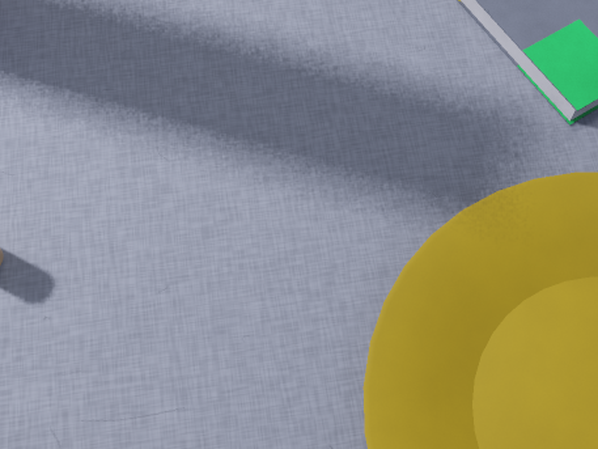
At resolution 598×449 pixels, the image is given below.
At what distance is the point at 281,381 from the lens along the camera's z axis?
0.409 metres

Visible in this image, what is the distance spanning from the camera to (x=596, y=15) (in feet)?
1.591

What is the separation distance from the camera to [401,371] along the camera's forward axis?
39.5 centimetres

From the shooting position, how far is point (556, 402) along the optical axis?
1.309 ft

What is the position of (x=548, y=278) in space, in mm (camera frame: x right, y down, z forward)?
(128, 27, 425)

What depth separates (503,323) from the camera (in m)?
0.416

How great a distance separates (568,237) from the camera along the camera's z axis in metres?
0.429

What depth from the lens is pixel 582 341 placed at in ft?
1.352

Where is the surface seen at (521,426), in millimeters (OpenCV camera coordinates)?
(106, 96, 394)

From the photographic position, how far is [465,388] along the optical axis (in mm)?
401

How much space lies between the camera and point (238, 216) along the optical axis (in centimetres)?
44.8
